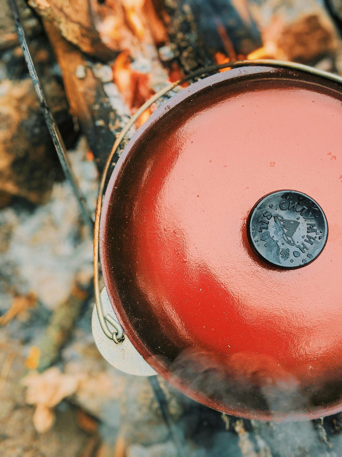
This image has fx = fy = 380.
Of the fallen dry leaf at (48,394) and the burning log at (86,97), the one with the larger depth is the fallen dry leaf.
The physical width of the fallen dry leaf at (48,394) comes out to six centimetres.
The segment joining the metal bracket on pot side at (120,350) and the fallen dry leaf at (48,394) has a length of twenty-four centimetres.
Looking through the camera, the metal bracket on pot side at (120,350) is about thirty-two centimetres away.
